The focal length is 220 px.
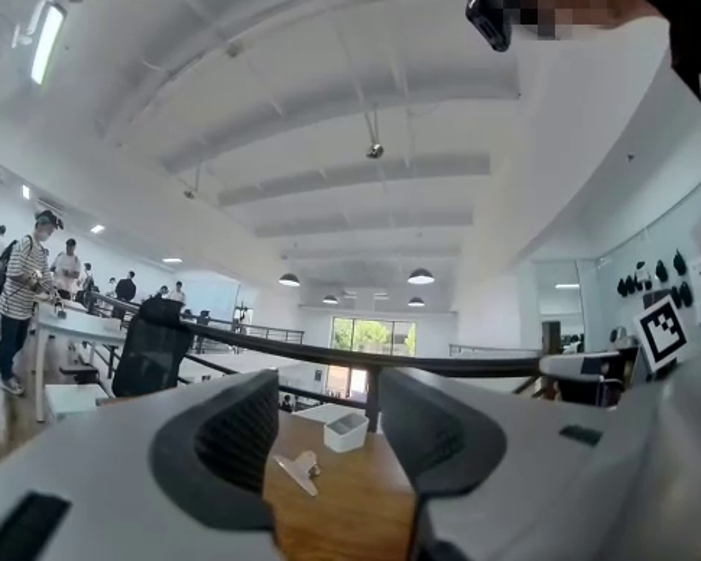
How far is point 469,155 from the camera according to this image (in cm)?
285.5

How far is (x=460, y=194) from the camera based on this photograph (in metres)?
3.64

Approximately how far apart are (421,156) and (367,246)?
2.77 m

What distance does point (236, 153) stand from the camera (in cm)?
287.7

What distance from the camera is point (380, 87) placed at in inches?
75.47

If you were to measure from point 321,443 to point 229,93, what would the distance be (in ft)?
10.82

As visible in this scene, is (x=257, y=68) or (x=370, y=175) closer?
(x=257, y=68)

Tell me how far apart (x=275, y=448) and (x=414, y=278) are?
3870mm

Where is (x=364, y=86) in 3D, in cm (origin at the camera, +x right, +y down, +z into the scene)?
(21.4, -216.7, 190.4)

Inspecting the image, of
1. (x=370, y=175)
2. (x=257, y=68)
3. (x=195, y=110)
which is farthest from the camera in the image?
(x=370, y=175)

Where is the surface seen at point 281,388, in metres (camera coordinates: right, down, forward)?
(-0.344, 0.558, 1.021)

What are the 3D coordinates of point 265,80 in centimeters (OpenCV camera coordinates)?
(-90.7, -223.8, 173.2)

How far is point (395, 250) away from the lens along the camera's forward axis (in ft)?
17.88

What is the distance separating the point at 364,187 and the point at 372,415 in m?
3.59

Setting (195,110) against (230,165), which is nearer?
(195,110)

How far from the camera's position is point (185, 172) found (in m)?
3.09

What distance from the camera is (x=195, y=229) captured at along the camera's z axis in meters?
3.75

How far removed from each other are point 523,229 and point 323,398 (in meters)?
2.90

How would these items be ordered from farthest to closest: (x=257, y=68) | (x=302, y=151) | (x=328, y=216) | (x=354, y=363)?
1. (x=328, y=216)
2. (x=302, y=151)
3. (x=257, y=68)
4. (x=354, y=363)

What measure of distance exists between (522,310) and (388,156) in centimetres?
308.0

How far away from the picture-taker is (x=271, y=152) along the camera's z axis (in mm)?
2918

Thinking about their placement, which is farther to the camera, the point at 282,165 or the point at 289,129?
the point at 282,165

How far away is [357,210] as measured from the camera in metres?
4.39
